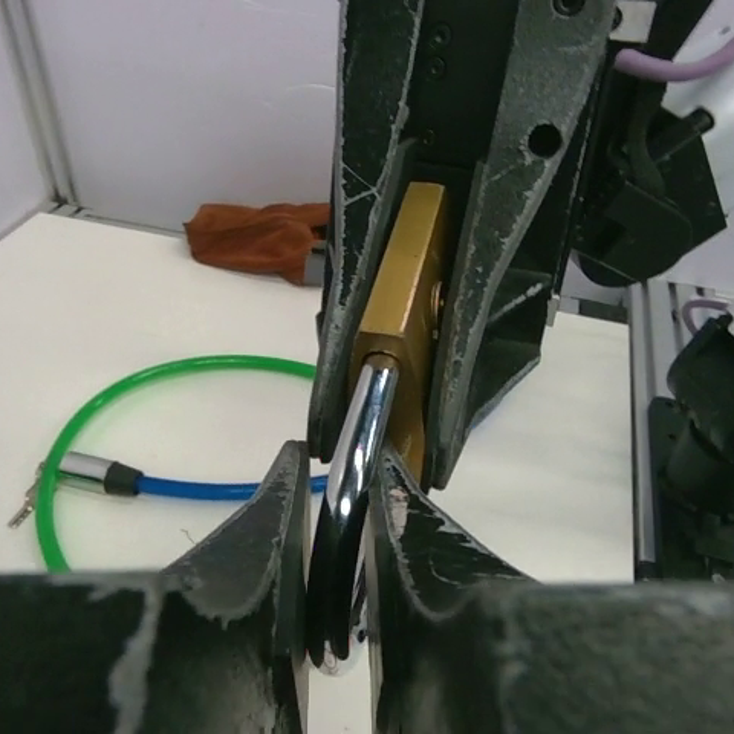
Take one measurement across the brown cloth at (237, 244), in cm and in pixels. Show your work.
True size ≈ 13.9 cm
Edges: (190, 244), (311, 244)
Apparent size = 311 - 190 = 121 px
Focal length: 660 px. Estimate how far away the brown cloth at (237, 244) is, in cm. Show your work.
Depth = focal length * true size / apparent size = 660 * 13.9 / 121 = 75.8 cm
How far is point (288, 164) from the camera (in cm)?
77.3
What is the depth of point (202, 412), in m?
0.56
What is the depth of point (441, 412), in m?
0.13
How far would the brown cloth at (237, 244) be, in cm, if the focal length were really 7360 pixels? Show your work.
Depth = focal length * true size / apparent size = 7360 * 13.9 / 121 = 845.5 cm
